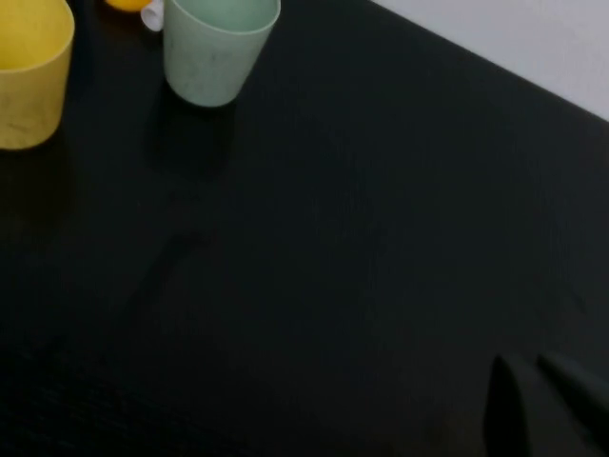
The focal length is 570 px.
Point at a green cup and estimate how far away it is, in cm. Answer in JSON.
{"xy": [214, 38], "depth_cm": 38.3}
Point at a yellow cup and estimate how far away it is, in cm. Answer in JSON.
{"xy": [36, 28], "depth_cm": 36.7}
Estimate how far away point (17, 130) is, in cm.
36.6
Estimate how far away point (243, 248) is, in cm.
40.4
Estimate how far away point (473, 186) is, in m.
0.516
